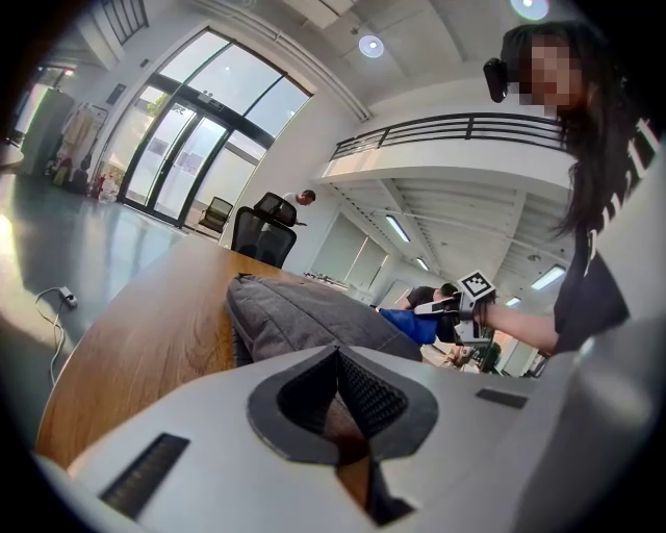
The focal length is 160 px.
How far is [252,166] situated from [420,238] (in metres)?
4.458

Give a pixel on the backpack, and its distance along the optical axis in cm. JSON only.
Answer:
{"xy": [302, 318], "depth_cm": 19.8}

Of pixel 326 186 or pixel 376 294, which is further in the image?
pixel 376 294

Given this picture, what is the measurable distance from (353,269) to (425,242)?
90.54 inches

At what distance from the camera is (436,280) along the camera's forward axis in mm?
4495

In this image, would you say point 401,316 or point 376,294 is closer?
point 401,316

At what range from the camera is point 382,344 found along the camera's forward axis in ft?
0.625

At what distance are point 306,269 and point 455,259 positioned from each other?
4.203m

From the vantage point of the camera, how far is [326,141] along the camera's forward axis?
3.379 metres

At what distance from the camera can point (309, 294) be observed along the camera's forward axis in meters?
0.283

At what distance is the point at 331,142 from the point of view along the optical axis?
3449mm

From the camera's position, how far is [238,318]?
0.221m

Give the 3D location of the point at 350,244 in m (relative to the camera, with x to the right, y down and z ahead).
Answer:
(0.460, -0.752, 4.928)

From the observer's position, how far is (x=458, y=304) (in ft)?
0.973

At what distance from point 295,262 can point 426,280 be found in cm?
408.4

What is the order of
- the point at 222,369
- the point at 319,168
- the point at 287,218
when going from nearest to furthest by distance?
the point at 222,369 < the point at 287,218 < the point at 319,168

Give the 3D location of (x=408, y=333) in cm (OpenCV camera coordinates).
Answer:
(17.9, 16.3, 35.1)

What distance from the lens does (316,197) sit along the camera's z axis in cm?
379.3
